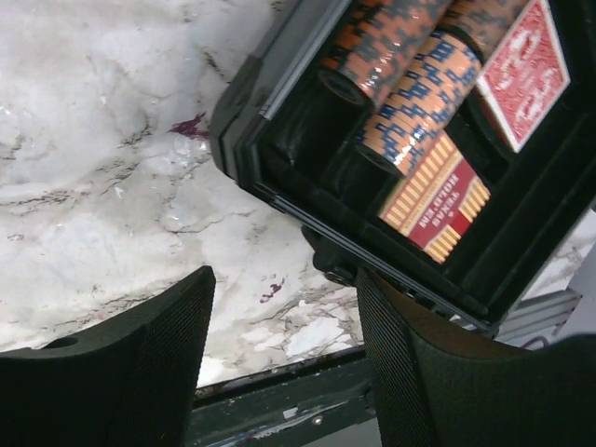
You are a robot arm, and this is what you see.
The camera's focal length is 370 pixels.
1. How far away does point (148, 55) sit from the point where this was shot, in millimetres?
164 mm.
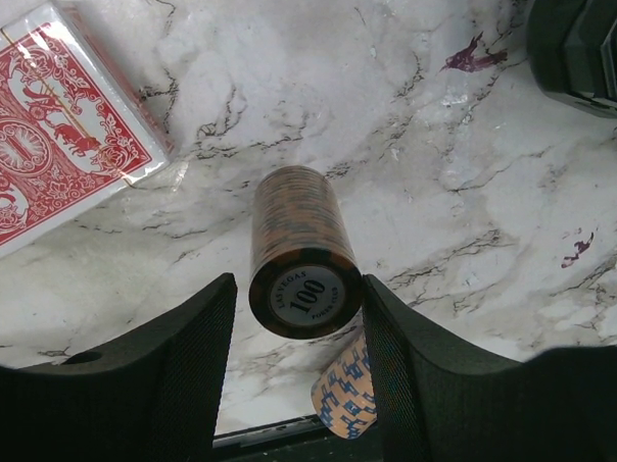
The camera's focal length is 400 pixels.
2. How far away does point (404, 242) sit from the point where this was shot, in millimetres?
213 mm.
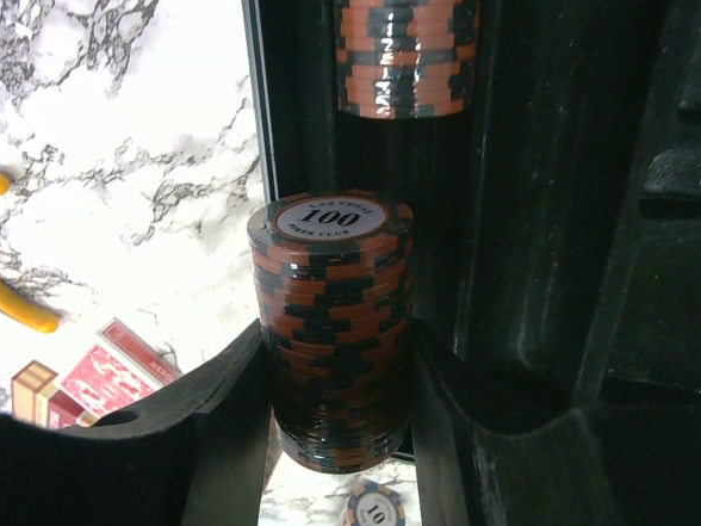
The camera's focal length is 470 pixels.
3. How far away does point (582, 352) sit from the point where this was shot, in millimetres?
162 mm.
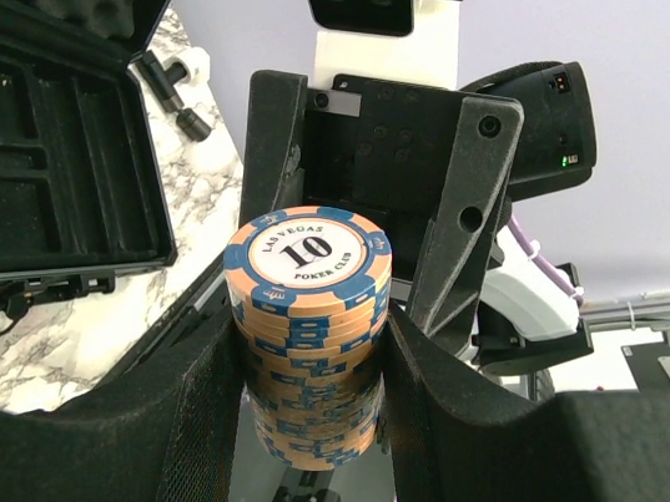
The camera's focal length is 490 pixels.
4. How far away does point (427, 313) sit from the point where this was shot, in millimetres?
161 mm.
